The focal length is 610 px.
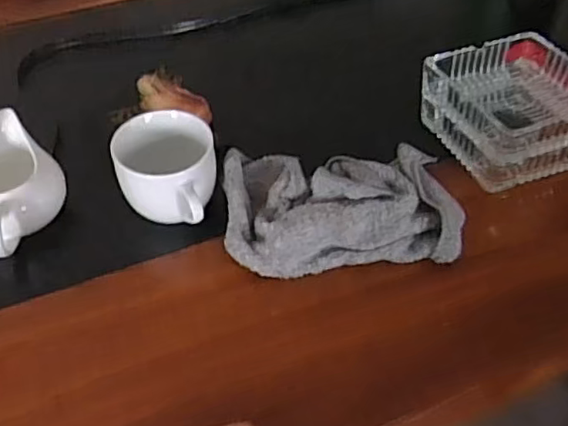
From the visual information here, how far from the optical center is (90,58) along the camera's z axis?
65.0 cm

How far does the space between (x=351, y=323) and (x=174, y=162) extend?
17.4 centimetres

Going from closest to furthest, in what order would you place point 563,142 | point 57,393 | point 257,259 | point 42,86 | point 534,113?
point 57,393
point 257,259
point 563,142
point 534,113
point 42,86

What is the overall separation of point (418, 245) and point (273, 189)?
11.7 cm

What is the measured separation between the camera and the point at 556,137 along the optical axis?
1.589 feet

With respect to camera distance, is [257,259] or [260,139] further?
[260,139]

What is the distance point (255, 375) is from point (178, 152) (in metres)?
0.173

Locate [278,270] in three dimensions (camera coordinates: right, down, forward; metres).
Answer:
(-0.004, 0.042, 0.444)

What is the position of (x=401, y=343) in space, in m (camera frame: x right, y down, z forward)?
(0.082, 0.092, 0.422)

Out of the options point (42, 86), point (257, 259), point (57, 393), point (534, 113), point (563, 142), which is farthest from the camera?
point (42, 86)

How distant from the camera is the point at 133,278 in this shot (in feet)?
1.503

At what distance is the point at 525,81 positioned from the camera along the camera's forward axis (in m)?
0.570

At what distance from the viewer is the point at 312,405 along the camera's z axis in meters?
0.392

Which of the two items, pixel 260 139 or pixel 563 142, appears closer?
pixel 563 142

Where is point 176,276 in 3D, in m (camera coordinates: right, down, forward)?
(-0.080, 0.049, 0.459)

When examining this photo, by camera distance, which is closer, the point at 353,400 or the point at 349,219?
the point at 353,400

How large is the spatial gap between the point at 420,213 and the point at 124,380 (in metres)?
0.247

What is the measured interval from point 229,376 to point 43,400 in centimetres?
12.0

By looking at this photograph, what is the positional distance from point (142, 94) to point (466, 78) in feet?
0.952

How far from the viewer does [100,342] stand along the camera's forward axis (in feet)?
1.381

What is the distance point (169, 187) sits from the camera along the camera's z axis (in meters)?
0.452

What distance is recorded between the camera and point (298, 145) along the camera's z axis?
1.922 feet

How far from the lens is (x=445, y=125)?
540 mm
